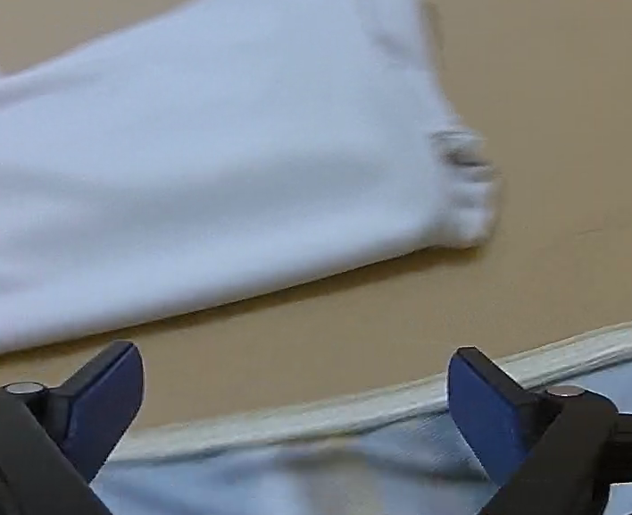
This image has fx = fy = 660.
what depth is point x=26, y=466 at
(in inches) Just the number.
2.9
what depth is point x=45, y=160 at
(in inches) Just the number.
17.1
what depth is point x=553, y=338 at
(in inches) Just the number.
11.2
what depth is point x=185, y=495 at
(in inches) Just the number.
11.4
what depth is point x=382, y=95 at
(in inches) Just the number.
14.9
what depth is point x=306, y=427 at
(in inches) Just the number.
11.5
